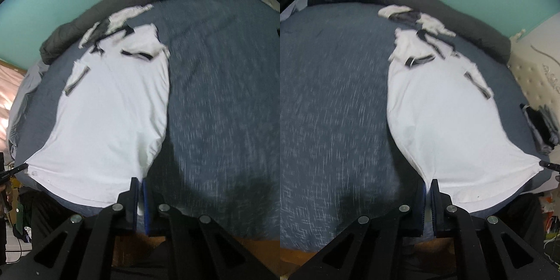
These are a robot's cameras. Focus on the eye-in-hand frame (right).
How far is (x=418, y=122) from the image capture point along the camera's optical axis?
26.7 centimetres

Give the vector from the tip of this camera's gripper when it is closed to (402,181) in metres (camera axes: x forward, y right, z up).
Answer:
(0.086, -0.035, -0.030)

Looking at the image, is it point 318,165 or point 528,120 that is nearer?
point 318,165

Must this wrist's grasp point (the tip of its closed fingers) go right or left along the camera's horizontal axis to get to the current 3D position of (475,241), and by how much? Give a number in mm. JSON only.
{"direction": "right", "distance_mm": 19}

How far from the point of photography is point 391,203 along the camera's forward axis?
192 mm

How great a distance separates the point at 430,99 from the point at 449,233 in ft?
0.984

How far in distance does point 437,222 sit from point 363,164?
0.168m

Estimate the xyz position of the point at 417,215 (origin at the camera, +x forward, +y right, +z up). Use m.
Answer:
(0.070, -0.002, -0.045)

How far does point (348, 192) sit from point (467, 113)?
1.167 ft

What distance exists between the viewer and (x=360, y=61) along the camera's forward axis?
0.901ft

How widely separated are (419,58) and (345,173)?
37.5 centimetres

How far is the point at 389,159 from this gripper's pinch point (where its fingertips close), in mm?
109

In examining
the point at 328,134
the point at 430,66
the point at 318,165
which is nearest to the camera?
the point at 318,165

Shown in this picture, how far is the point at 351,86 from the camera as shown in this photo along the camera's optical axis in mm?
240

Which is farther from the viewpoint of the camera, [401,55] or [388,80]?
[401,55]

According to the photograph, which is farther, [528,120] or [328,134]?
[528,120]

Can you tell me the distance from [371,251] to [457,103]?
0.385m

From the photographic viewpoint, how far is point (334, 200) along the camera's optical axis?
0.153m

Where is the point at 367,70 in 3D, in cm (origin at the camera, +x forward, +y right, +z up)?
(27.6, -13.0, 17.3)

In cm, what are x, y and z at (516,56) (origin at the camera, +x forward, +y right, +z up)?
(94.7, 104.5, 94.4)

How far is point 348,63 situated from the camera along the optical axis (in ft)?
0.842

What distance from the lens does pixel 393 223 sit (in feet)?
0.199

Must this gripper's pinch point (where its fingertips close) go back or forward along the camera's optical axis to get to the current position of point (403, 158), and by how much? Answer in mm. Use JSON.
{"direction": "forward", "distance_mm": 104}

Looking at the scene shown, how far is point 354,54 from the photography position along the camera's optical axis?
276 millimetres

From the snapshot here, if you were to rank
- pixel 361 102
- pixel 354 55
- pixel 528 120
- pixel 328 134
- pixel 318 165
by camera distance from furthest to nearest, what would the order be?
pixel 528 120
pixel 354 55
pixel 361 102
pixel 328 134
pixel 318 165

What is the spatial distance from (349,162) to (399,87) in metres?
0.197

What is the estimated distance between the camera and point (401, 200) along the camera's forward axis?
0.200 m
